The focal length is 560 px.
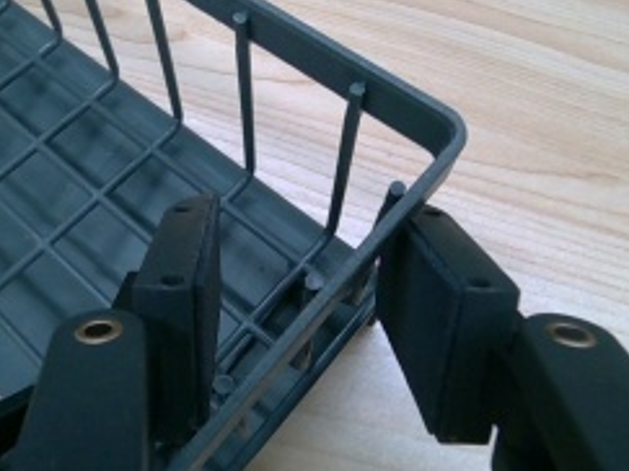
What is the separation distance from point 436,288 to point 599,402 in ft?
0.086

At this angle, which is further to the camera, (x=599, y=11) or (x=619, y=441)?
(x=599, y=11)

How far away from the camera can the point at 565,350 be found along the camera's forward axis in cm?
7.0

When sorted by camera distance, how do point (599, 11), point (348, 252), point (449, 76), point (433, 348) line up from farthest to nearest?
point (599, 11)
point (449, 76)
point (348, 252)
point (433, 348)

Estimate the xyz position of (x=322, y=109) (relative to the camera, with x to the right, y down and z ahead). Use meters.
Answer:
(0.002, -0.049, 0.219)

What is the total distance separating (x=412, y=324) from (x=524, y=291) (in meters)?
0.112

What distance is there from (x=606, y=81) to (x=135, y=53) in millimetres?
191

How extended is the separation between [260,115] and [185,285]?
0.507 ft

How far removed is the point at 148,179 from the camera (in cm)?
19.1

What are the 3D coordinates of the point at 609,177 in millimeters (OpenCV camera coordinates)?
(105, -21, 213)

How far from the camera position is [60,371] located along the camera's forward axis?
6.0 cm

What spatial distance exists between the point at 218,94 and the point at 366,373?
0.120 m

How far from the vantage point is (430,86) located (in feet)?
0.747

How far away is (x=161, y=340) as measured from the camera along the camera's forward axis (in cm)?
7.2

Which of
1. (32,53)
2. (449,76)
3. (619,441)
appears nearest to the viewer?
(619,441)

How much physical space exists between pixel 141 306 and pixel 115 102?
15.4cm

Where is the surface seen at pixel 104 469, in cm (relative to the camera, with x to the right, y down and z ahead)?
(-1.9, 2.1, 4.9)

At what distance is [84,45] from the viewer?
8.95 inches

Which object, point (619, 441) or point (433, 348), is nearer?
point (619, 441)

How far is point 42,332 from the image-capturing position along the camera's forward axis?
16.6cm

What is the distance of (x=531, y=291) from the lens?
0.626ft

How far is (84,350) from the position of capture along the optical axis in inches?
2.49

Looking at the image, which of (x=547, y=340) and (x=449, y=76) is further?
(x=449, y=76)
